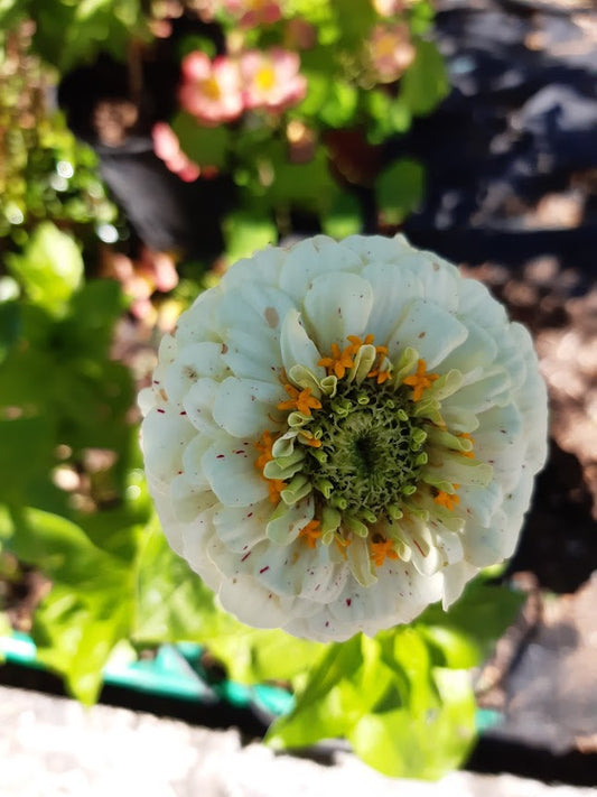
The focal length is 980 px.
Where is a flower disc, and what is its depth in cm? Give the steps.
Location: (342, 434)
Opposite edges: (187, 558), (500, 306)
Size in the image = √((500 − 187)² + (558 − 306)²) = 402 px
Actual size ≈ 7.8 cm
Distance = focal length × actual size / size in the image = 980 × 7.8 / 402 = 19.0 cm
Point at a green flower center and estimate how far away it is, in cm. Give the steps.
Location: (365, 450)
Opposite edges: (362, 515), (370, 380)
Size in the image = √((370 − 362)² + (515 − 380)²) = 135 px
Actual size ≈ 2.7 cm
Distance = focal length × actual size / size in the image = 980 × 2.7 / 135 = 19.6 cm
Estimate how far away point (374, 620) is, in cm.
19.0
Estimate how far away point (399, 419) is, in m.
0.199
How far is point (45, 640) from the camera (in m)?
0.267
